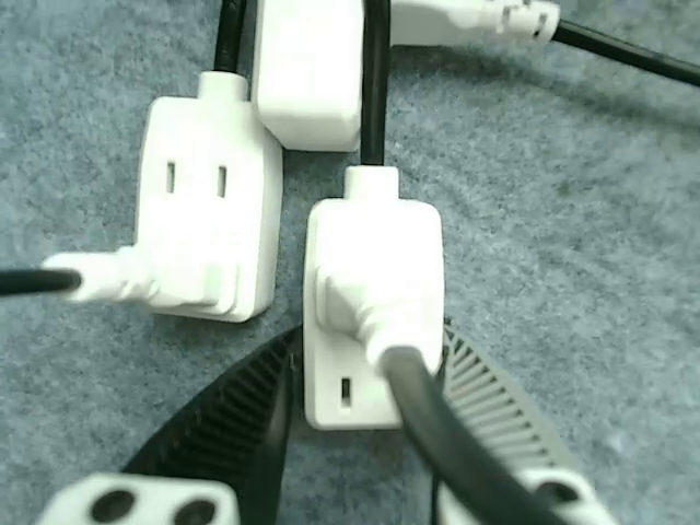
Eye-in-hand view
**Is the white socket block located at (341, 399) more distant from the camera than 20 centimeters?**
no

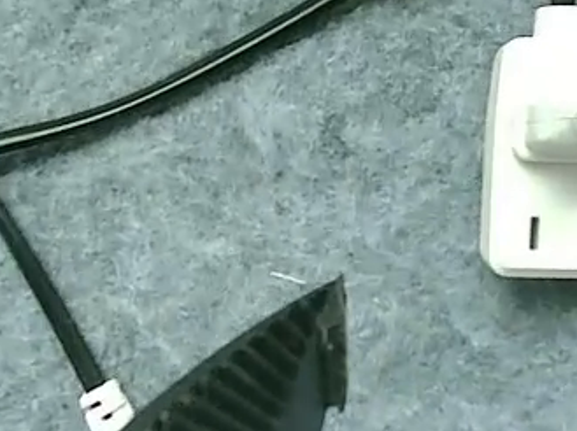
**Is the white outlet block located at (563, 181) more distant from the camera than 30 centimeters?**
no

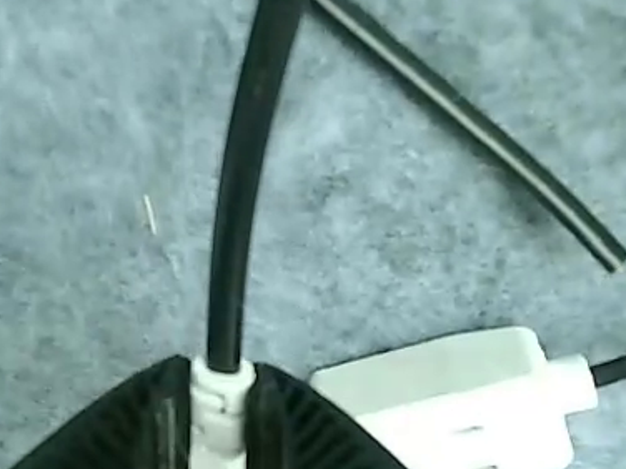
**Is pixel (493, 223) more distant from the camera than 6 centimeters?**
yes

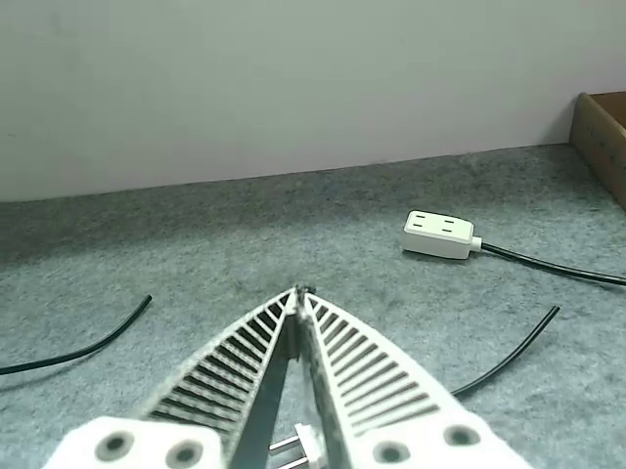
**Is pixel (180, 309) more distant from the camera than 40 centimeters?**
no

